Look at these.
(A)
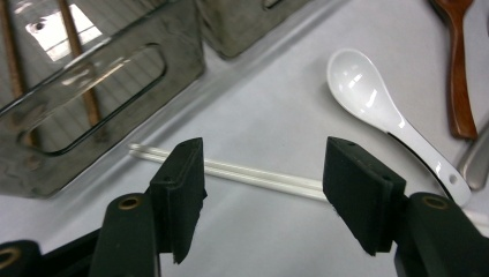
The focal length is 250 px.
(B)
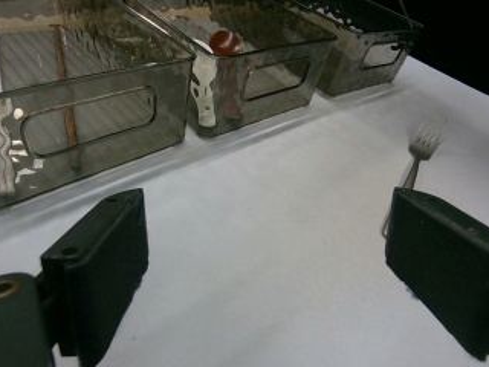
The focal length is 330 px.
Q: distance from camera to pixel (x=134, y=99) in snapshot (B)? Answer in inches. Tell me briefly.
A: The depth is 12.2 in.
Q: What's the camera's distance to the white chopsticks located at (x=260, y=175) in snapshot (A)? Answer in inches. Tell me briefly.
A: 6.9 in, roughly.
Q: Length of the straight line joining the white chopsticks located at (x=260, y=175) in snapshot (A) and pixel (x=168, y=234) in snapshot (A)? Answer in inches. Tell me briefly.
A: Approximately 4.3 in.
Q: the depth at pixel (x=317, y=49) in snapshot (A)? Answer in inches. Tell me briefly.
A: 8.4 in.
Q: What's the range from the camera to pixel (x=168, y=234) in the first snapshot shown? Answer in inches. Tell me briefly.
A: Approximately 2.8 in.
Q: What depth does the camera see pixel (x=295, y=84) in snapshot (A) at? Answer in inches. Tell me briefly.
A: It's 7.9 in away.
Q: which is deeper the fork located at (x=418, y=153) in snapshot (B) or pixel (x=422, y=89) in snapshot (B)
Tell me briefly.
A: Pixel (x=422, y=89) in snapshot (B) is the farther one.
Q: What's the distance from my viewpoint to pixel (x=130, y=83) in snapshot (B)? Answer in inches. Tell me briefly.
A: The camera is 8.1 in from pixel (x=130, y=83) in snapshot (B).
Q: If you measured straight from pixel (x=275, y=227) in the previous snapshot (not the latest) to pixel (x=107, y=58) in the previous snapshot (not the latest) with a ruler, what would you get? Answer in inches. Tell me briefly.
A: Straight line: 5.4 in.
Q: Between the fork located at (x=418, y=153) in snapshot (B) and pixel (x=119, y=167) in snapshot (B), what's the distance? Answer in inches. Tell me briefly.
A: Roughly 11.4 in in a straight line.
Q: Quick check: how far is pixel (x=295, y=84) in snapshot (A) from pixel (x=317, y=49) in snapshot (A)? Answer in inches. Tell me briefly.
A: 1.6 in
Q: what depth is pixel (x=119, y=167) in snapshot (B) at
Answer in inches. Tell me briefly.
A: About 9.8 in.
